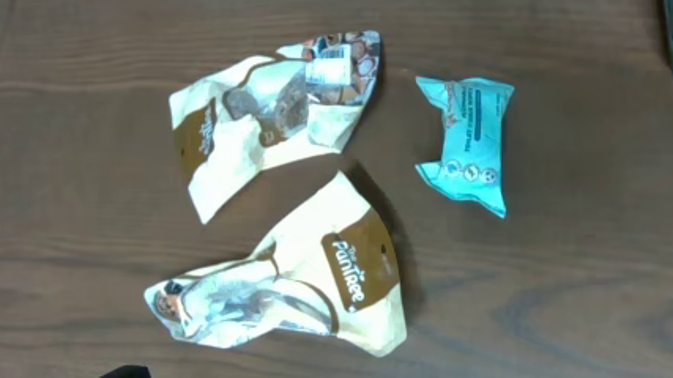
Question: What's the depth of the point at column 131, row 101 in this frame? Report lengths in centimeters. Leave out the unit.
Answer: 57.5

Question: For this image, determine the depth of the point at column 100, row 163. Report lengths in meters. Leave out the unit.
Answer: 0.563

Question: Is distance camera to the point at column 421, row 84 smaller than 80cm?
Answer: Yes.

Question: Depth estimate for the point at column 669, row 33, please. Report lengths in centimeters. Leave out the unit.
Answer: 39.3

